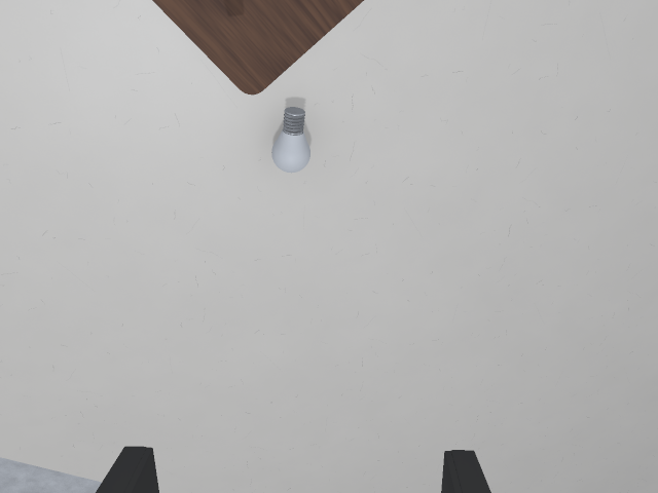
Query: How far apart are the surface at (353, 207) and the bulb at (292, 143) in real space, point to point? A rough figure will do.
Result: ~3 inches
Query: How far apart are the surface at (430, 410) and the surface at (570, 420) in real space, point to point? A rough figure will do.
Result: ~7 inches
Query: How far apart are the surface at (421, 401) and the surface at (620, 62) in real space, point to point? A rough figure will do.
Result: ~13 inches
Query: How far apart are the surface at (567, 315) and the surface at (432, 108) in real space, point to point? A rough figure will do.
Result: ~10 inches
Query: Is the surface at (430, 410) located more distant from the camera compared to the surface at (353, 207)? (yes/no)
Result: yes
Query: Which lies at a shorter distance from the camera: the bulb at (292, 143) or the surface at (421, 401)?
Result: the bulb at (292, 143)
